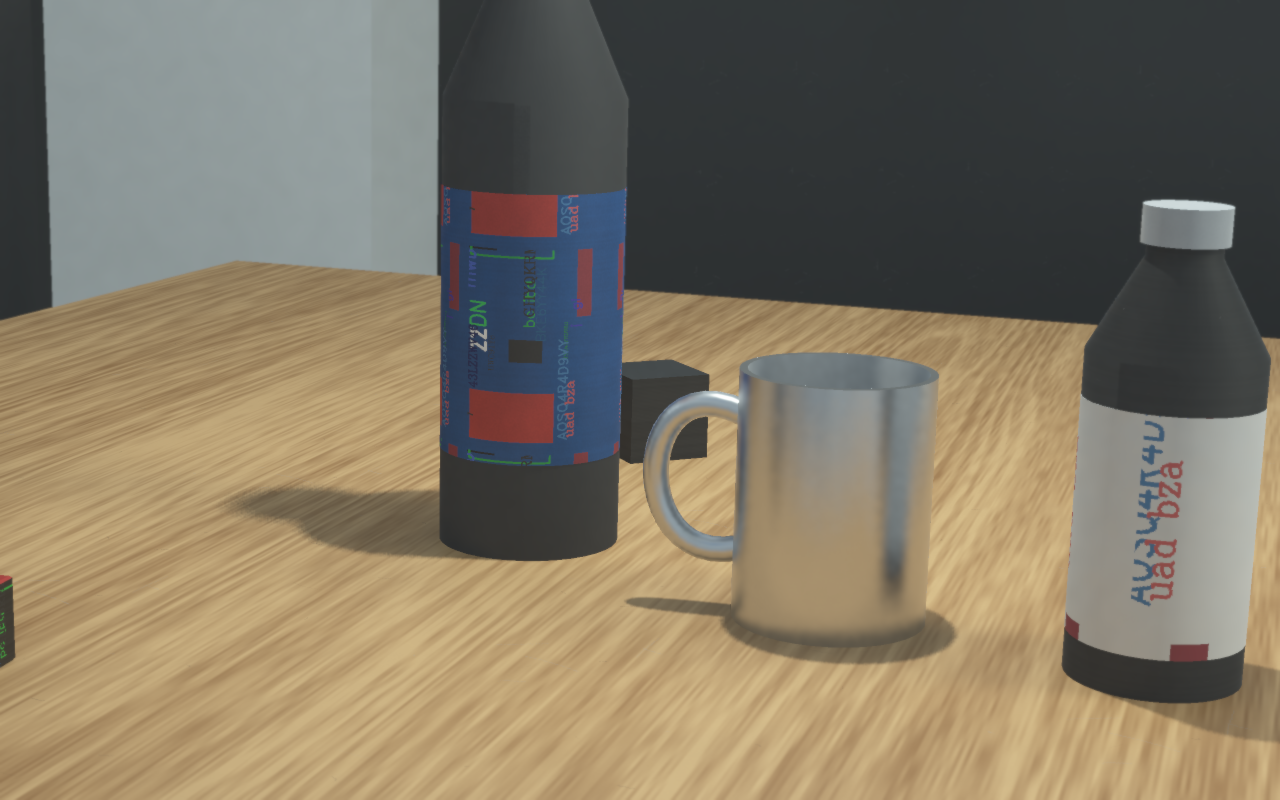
Roughly how much farther back than the bottle seen at x=1168, y=471 is the point at x=63, y=269? -> ~269.2 centimeters
camera to the mug seen at x=817, y=495 distance pls -> ~73.9 centimeters
Which one is more distant from the lens: the point at x=723, y=496 or the point at x=830, y=635? -> the point at x=723, y=496
